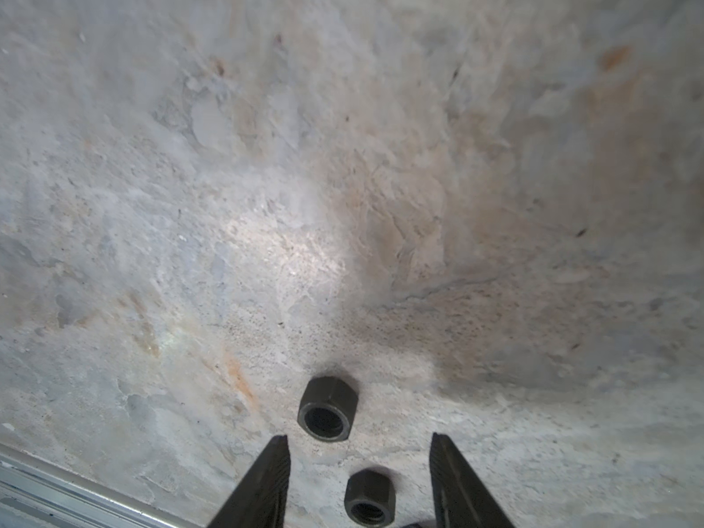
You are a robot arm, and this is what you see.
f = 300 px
The side-to-side move that centers the gripper on the black nut located at (x=330, y=399) is 0.9 centimetres to the left.
Moving straight along its axis, the tool tip reaches the level of the black nut located at (x=330, y=399) after 1.8 centimetres.
